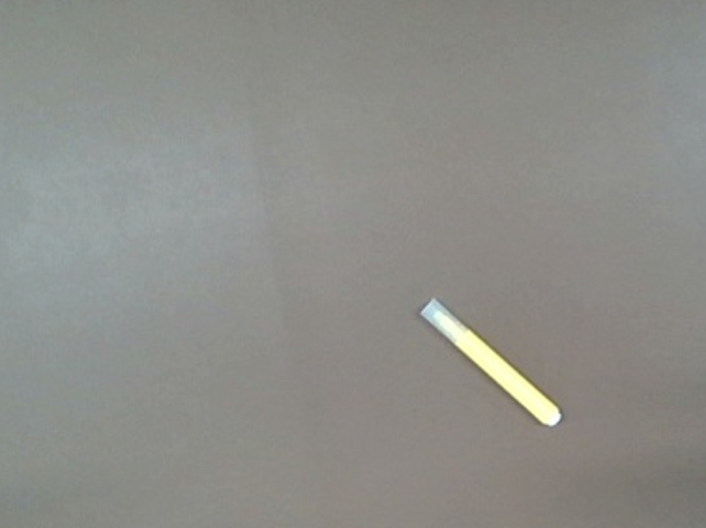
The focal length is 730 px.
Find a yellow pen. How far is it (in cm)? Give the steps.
Pixel: (489, 364)
Endpoints: (426, 305), (557, 422)
Span in the image = √((557 − 426)² + (422 − 305)²) = 176 px
Actual span ≈ 13.3 cm
Distance = focal length × actual span ÷ span in the image = 730 × 13.3 ÷ 176 = 55.2 cm
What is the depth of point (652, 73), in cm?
52.0
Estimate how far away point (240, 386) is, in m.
0.56
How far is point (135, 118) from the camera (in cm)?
53.2
